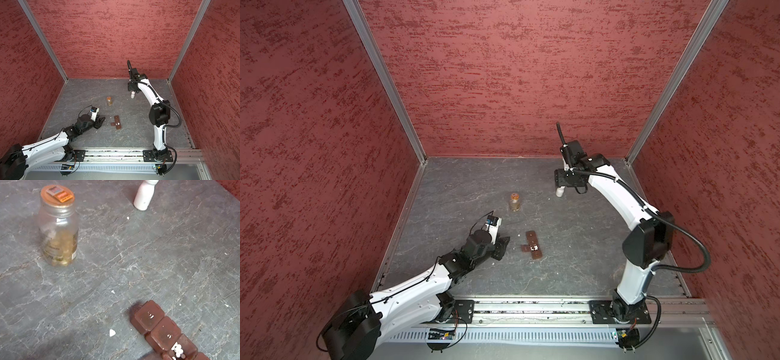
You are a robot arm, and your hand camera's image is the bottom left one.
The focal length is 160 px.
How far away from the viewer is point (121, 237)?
1.077ft

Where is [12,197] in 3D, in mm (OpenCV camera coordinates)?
(-201, -126, 310)

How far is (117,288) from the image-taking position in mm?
257

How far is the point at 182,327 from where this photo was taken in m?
0.249

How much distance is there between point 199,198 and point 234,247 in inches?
7.22

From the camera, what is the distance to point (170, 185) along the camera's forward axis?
1.712ft

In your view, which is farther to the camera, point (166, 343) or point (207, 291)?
point (207, 291)

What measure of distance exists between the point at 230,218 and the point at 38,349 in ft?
1.851

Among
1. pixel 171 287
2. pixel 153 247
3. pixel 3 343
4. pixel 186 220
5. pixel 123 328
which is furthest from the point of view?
pixel 186 220

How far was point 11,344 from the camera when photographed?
173mm

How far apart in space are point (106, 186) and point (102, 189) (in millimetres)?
17

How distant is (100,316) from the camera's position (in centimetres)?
22.2

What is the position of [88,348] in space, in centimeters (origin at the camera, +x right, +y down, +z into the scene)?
(-3.8, 9.1, 19.4)

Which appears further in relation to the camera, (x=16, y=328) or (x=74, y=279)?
(x=74, y=279)

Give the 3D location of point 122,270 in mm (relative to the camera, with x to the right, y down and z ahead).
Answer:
(3, 1, 281)

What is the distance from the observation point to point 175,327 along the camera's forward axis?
21.8 centimetres

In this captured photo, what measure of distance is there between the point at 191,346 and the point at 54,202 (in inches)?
9.09

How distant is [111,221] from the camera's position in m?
0.350

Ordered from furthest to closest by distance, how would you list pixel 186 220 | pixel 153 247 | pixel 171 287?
1. pixel 186 220
2. pixel 153 247
3. pixel 171 287

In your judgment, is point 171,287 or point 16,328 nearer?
point 16,328

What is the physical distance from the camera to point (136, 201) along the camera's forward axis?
39.4 centimetres

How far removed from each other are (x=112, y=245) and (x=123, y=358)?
0.182 m

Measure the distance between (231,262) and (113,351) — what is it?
0.329 meters
